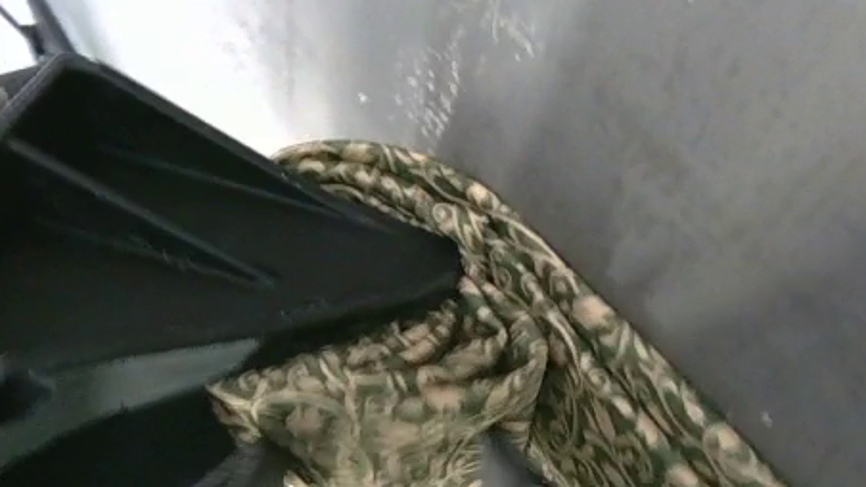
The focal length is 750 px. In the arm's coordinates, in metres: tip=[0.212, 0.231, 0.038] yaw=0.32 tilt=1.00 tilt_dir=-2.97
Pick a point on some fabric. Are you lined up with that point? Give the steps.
Fabric: pixel (380, 415)
Going straight down, the gripper lands at: (499, 389)
Gap right in the image ≈ 0.011 m, ignoring height (the point only appears left of the landing spot because of the viewpoint)
Gap up in the image ≈ 0.025 m, ignoring height (the point only appears below the landing spot because of the viewpoint)
Image right, in the arm's axes = (cos(yaw), sin(yaw)) = (cos(0.32), sin(0.32)) = (0.949, 0.315)
Image up, in the arm's axes = (-sin(yaw), cos(yaw)) = (-0.315, 0.949)
Move = gap right * image right + gap up * image up = 0.011 * (0.949, 0.315) + 0.025 * (-0.315, 0.949) = (0.003, 0.027) m
Target = tip + move = (0.212, 0.231) + (0.003, 0.027) = (0.215, 0.258) m
Length of the move = sqrt(0.003^2 + 0.027^2) = 0.027 m
Lined up (within 0.02 m)? 0.027 >= 0.02, so no
